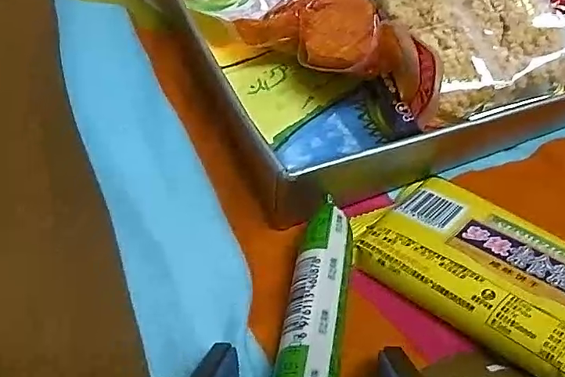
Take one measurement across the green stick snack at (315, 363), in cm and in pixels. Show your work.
Actual size ≈ 1.5 cm
Edges: (277, 355), (338, 369)
Apparent size = sqrt((338 - 277)^2 + (369 - 355)^2) = 63 px
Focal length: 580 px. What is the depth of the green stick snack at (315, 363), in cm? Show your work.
Distance = focal length * actual size / apparent size = 580 * 1.5 / 63 = 13.8 cm
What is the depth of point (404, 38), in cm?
22.5
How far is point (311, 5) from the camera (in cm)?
23.7
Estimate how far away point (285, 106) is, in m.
0.238
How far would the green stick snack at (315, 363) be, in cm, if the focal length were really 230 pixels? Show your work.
Distance = focal length * actual size / apparent size = 230 * 1.5 / 63 = 5.5 cm
